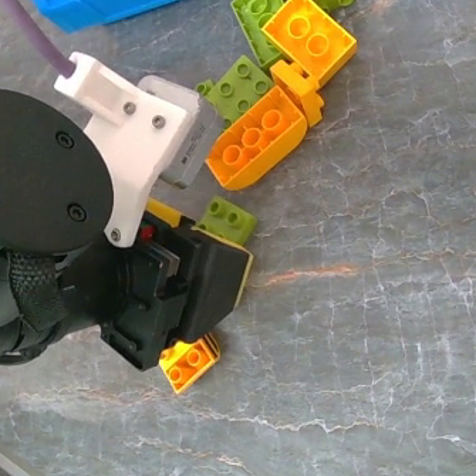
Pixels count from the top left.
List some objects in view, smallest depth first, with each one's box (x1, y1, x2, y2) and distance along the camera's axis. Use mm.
- orange toy block: [270, 60, 324, 126]; 320 mm
- orange toy block: [207, 85, 308, 190]; 332 mm
- green toy block: [206, 55, 273, 126]; 358 mm

